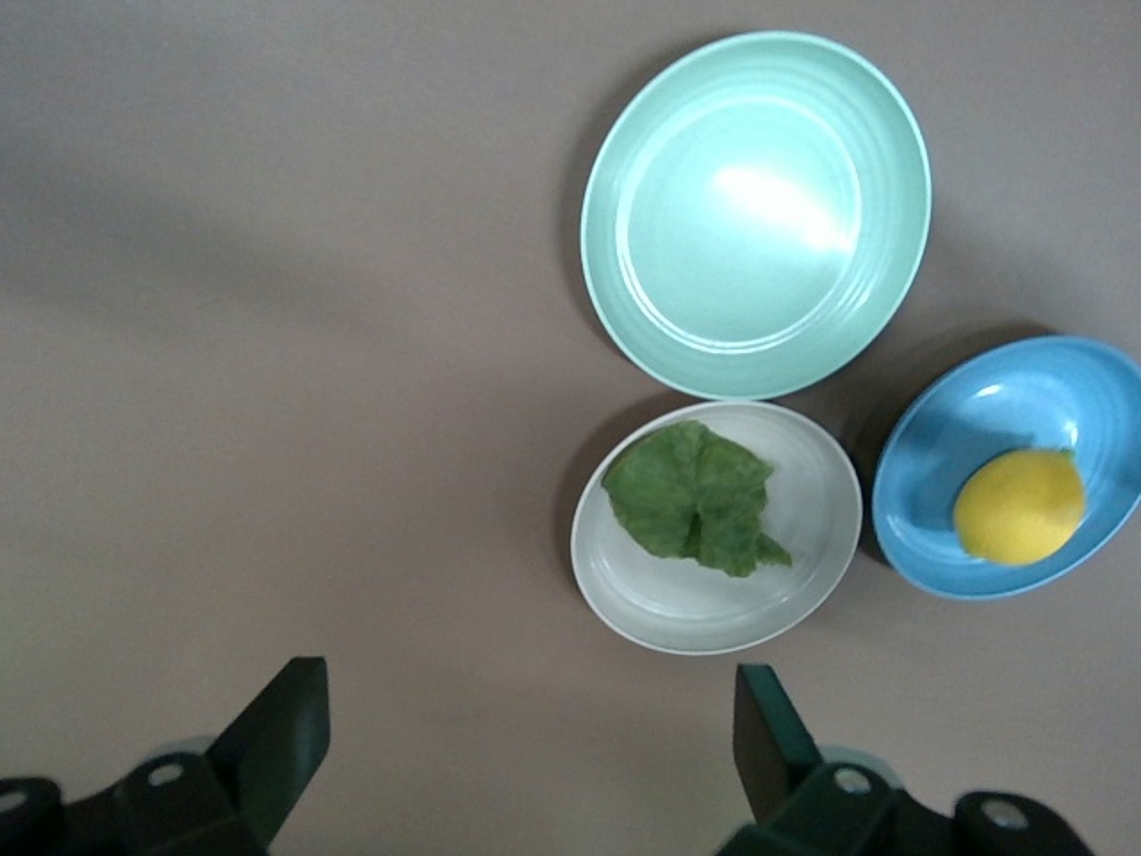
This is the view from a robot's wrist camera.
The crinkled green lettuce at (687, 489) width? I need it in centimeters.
9.9 cm
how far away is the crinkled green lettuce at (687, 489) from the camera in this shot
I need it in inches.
17.5 in
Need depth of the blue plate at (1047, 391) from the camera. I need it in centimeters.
45.6 cm
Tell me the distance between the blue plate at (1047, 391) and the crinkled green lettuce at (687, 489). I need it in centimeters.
25.1 cm
